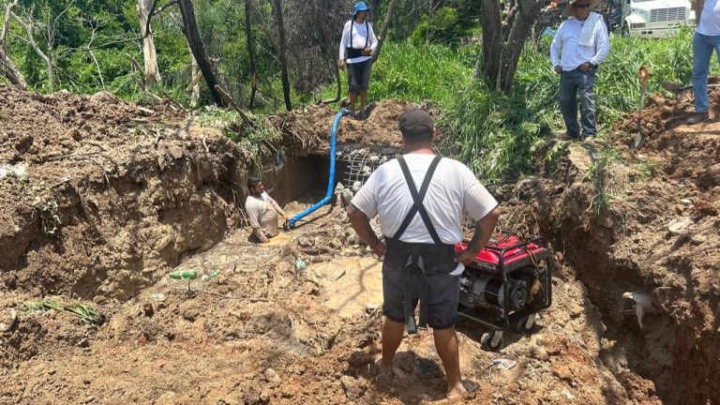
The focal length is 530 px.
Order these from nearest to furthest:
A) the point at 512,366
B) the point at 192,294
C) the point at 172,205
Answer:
the point at 512,366 < the point at 192,294 < the point at 172,205

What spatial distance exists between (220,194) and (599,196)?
5.05 metres

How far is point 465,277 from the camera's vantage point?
457cm

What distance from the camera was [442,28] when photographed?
15.0 meters

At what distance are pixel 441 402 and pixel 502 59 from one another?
583cm

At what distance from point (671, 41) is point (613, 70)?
1.25m

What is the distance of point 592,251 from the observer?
5.20m

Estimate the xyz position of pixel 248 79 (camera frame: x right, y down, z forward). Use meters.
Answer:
(-3.37, -3.73, 16.00)

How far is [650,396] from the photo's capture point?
4031 mm

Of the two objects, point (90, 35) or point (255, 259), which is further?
point (90, 35)

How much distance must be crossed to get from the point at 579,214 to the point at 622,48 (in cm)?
412

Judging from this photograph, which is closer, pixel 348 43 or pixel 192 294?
pixel 192 294

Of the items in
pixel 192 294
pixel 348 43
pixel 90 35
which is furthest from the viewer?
pixel 90 35

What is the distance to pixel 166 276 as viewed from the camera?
6445 millimetres

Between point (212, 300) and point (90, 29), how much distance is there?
14.9m

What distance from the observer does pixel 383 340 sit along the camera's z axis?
12.4 ft

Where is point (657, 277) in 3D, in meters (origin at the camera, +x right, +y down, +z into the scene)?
(2.39, 0.60, 4.24)

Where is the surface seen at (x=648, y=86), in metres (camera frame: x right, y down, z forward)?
(3.81, -1.53, 6.97)

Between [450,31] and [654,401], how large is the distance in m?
12.9

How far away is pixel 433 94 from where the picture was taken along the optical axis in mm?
9359

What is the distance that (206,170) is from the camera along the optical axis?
7.25 m

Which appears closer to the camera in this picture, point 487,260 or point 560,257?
point 487,260

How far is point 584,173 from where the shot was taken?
18.4 ft
